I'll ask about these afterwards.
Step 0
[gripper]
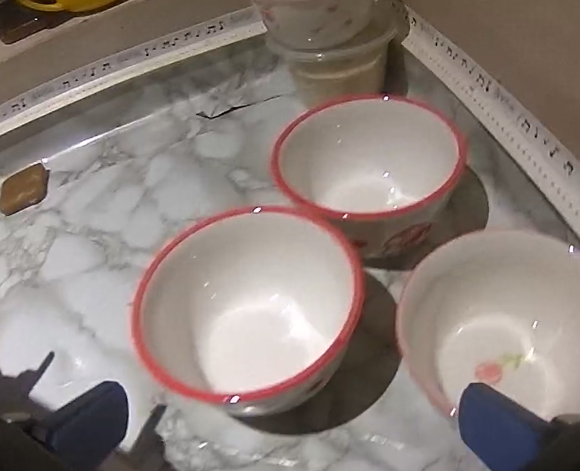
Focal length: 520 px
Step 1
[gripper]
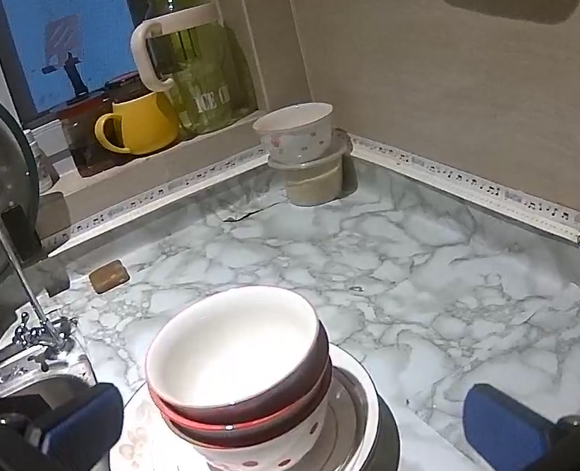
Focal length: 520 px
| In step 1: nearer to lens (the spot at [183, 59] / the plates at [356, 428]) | the plates at [356, 428] |
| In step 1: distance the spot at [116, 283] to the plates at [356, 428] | 43.3 cm |
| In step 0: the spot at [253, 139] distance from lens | 46.1 cm |
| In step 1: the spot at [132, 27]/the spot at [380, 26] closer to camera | the spot at [380, 26] |
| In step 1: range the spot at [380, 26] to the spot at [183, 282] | 39.8 cm |
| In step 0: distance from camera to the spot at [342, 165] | 38.5 cm |
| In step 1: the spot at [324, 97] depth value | 79.3 cm |
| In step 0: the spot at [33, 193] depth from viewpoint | 46.0 cm |
